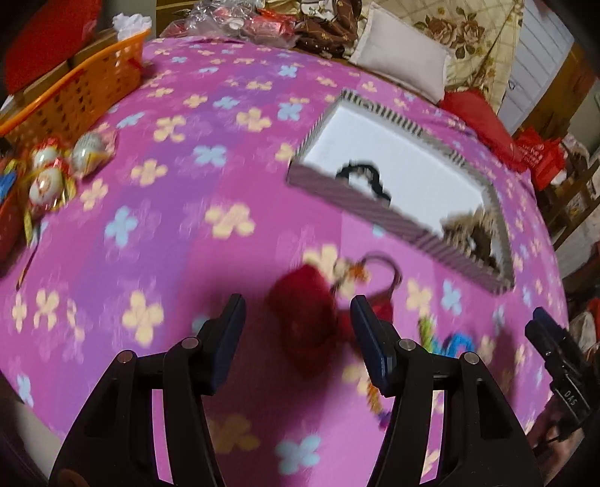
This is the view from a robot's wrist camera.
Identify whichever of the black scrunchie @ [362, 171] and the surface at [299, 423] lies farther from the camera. the black scrunchie @ [362, 171]
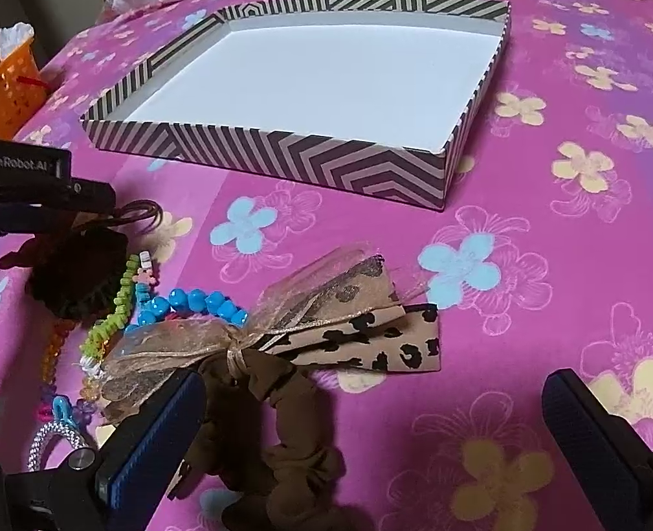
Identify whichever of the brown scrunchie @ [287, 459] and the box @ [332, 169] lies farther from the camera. the box
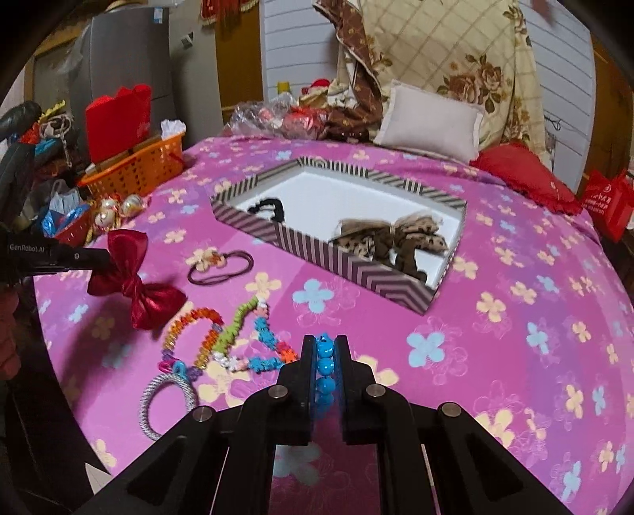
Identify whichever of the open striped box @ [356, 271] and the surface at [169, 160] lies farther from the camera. the surface at [169, 160]
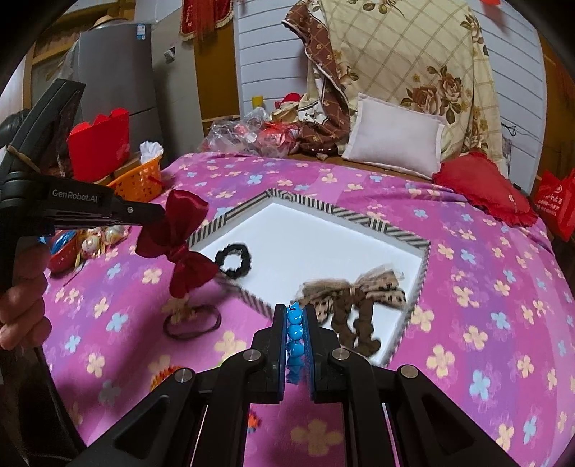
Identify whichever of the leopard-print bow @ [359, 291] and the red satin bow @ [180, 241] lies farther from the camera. the leopard-print bow
